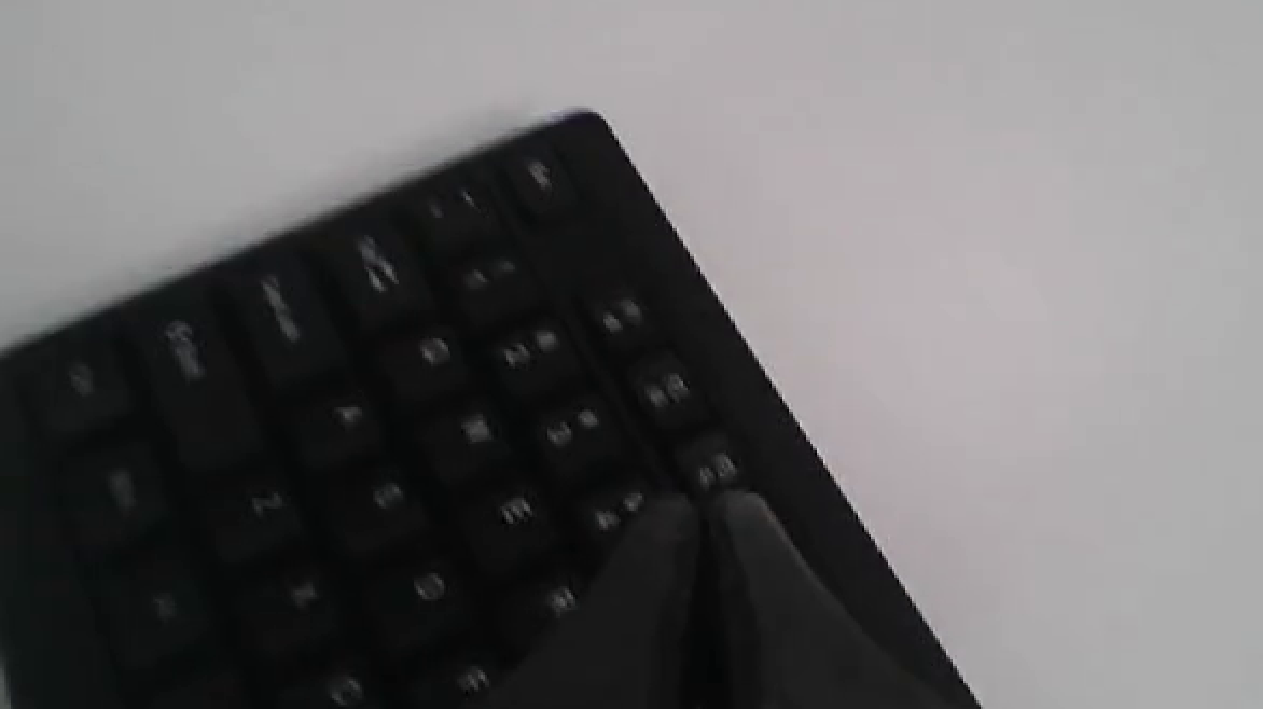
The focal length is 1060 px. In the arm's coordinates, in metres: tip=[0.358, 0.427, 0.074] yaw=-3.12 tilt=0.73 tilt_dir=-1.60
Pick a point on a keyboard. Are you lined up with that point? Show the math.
Keyboard: pixel (324, 501)
Going straight down, the gripper lands at: (660, 679)
Gap right in the image ~ -0.062 m
Gap up in the image ~ 0.029 m
Image right, in the arm's axes = (cos(yaw), sin(yaw)) = (cos(-3.12), sin(-3.12)) = (-1.000, -0.022)
Image up, in the arm's axes = (-sin(yaw), cos(yaw)) = (0.022, -1.000)
Move = gap right * image right + gap up * image up = -0.062 * (-1.000, -0.022) + 0.029 * (0.022, -1.000) = (0.063, -0.028) m
Target = tip + move = (0.358, 0.427) + (0.063, -0.028) = (0.421, 0.399) m
Distance to move = sqrt(0.063**2 + (-0.028)**2) = 0.069 m
Lined up (within 0.02 m)? 0.069 >= 0.02, so no
